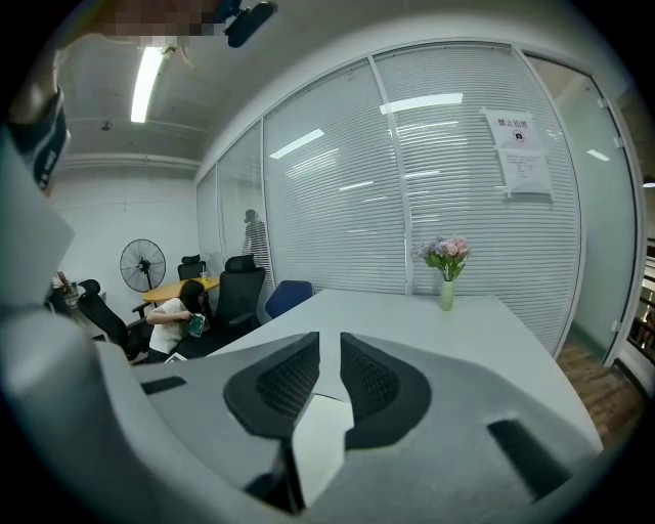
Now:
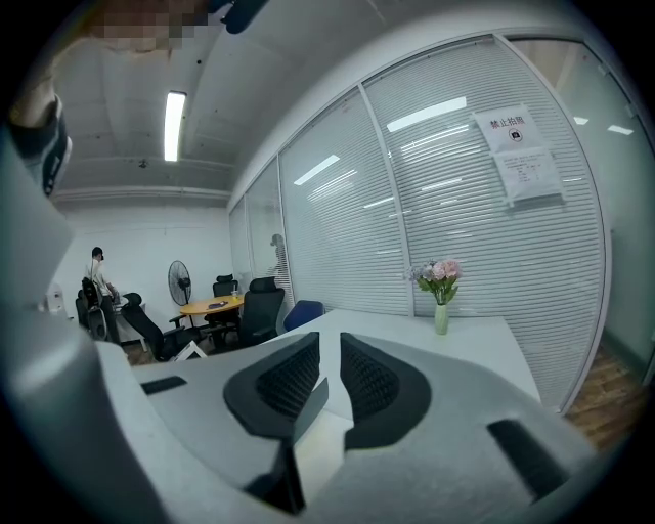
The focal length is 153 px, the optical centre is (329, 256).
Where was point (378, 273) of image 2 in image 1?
[374, 251]
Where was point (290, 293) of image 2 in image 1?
[270, 273]
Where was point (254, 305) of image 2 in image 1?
[231, 288]
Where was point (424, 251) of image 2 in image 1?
[424, 230]
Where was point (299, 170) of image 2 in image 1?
[287, 137]
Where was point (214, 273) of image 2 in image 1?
[179, 254]
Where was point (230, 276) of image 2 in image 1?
[197, 257]
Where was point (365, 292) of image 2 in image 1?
[359, 271]
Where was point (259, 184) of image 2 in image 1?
[235, 152]
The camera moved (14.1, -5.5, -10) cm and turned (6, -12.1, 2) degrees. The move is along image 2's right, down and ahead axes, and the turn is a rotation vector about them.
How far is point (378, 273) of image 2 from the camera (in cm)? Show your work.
In image 1: (374, 251)
Lens distortion: small
Without the rotation = (374, 251) rotated by (-6, 12.1, -2) degrees = (412, 265)
Shift in x = 412 - 378 = 34 px
Pixels from centre = 412 - 329 = 83 px
Depth = (focal length * move right - pixels from centre * move ahead) / shift = (153 * 14.1 - 83 * (-10)) / 34 = (2157.3 - (-830)) / 34 = 2987.3 / 34 = 87.9 cm
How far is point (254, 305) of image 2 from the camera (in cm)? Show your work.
In image 1: (231, 288)
Lens distortion: too large to triangulate
Estimated depth ≈ 145.5 cm
